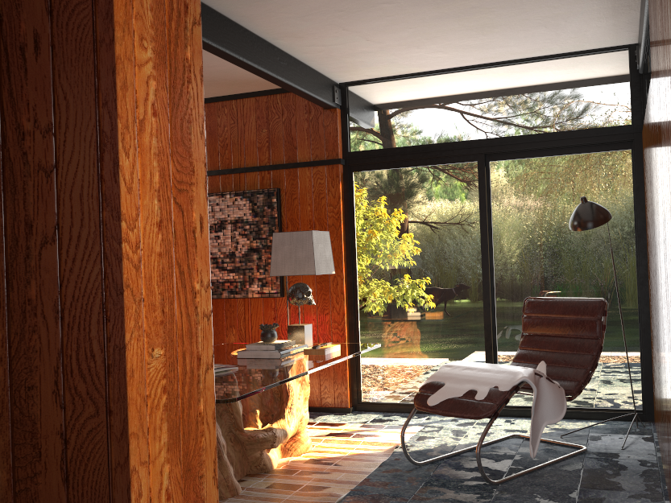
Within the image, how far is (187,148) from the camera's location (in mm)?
1714

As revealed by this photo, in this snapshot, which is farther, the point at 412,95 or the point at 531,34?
the point at 412,95

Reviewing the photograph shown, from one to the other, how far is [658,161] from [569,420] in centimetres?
253

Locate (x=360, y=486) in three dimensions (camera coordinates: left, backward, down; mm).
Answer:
(-129, -3676, 1214)

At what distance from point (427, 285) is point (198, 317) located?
378cm

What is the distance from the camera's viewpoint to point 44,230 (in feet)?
4.22

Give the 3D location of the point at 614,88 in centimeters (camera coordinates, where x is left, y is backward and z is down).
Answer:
(-192, -487, -112)

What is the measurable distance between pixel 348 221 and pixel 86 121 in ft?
13.9

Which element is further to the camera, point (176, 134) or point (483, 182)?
point (483, 182)

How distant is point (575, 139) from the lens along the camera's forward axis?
4.95 m

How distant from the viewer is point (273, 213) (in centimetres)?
569

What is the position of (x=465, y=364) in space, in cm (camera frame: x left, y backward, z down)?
(-75, -408, 65)

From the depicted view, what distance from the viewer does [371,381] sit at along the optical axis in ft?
18.1

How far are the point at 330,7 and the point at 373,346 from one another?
2006mm

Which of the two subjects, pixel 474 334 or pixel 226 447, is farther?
pixel 474 334

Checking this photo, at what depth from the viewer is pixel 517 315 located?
5156 millimetres

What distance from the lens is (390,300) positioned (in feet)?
18.0

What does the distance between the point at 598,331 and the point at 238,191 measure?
3005 mm

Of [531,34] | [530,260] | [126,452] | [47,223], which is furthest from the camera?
[530,260]

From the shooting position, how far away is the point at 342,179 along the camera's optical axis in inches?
220

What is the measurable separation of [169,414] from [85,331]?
328 mm

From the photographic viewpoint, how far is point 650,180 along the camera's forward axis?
12.5ft

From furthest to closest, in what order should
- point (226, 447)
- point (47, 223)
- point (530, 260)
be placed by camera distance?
point (530, 260) > point (226, 447) > point (47, 223)
